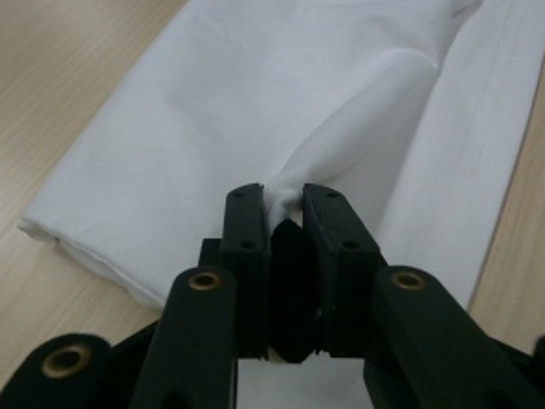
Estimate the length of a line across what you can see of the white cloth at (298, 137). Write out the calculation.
Physical size ≈ 21.0 cm
Edges: (79, 137), (520, 137)
Size in pixels = 520 − 79 = 441 px
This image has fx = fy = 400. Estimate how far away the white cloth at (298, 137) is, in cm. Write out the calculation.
Distance from the camera = focal length × physical size / size in pixels = 400 × 21.0 / 441 = 19.0 cm
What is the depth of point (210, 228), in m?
0.166
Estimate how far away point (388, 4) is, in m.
0.213
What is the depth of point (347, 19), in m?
0.215
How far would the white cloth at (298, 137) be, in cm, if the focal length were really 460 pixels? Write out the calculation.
Distance from the camera = focal length × physical size / size in pixels = 460 × 21.0 / 441 = 21.9 cm
